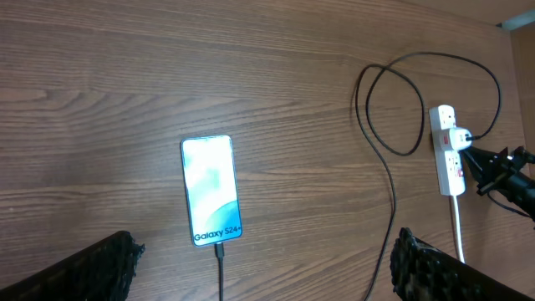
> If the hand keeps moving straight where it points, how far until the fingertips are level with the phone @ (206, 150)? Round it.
approx. 30cm
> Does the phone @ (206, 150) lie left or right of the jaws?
left
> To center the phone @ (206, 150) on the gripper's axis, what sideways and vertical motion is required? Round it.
left: 9cm, then down: 11cm
